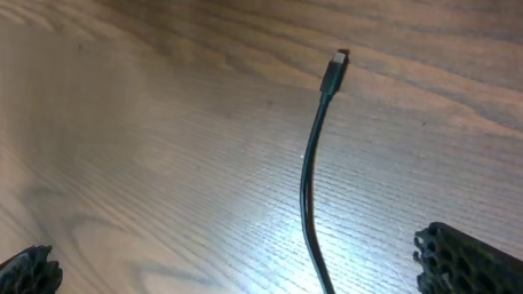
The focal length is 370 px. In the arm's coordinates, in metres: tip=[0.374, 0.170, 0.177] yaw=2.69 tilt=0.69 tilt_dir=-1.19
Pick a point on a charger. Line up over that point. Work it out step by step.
Charger: at (304, 179)
Going straight down, the gripper lands at: (365, 186)
Gap right in the image ≈ -0.042 m
Gap up in the image ≈ 0.003 m
Image right, in the arm's axes = (cos(yaw), sin(yaw)) = (cos(2.69), sin(2.69)) = (-0.900, 0.436)
Image up, in the arm's axes = (-sin(yaw), cos(yaw)) = (-0.436, -0.900)
Move = gap right × image right + gap up × image up = -0.042 × (-0.900, 0.436) + 0.003 × (-0.436, -0.900) = (0.036, -0.021) m
New position = tip + move = (0.374, 0.170) + (0.036, -0.021) = (0.410, 0.149) m
Distance to move = √(0.036² + (-0.021)²) = 0.042 m
Lined up before the move (within 0.02 m)? 0.042 ≥ 0.02, so no
